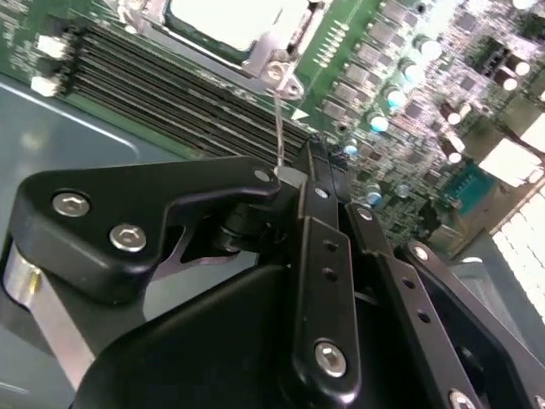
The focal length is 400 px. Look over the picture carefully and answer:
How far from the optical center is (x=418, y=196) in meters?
0.224

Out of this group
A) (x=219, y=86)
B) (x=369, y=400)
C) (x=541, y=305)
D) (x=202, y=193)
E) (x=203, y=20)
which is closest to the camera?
(x=369, y=400)

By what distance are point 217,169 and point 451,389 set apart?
0.072m

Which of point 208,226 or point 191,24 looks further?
point 191,24

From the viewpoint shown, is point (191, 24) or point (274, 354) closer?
point (274, 354)

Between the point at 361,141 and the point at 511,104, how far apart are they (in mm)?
75

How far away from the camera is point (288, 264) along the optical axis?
9.1cm

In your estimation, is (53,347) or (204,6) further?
(204,6)

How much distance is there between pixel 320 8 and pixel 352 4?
15 millimetres

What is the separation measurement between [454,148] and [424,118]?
0.072 feet

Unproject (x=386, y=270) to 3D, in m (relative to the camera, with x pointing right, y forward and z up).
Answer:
(0.027, 0.094, -0.016)

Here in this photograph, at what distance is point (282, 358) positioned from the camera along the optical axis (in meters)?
0.064

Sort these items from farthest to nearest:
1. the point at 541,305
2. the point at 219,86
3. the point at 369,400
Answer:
1. the point at 219,86
2. the point at 541,305
3. the point at 369,400

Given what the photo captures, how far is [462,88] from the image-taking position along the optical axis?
7.39 inches

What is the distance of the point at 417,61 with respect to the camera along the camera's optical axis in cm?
18.1

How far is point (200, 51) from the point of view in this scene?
7.30 inches

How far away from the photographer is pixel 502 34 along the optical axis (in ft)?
0.564

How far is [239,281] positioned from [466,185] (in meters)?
0.173

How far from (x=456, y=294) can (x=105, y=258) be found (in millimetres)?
85

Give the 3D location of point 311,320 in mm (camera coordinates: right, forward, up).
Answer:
(7, 68, -20)

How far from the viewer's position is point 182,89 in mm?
198

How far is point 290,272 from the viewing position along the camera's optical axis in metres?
0.087

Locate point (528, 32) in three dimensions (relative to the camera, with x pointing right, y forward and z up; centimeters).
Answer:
(11.4, 16.8, 7.7)
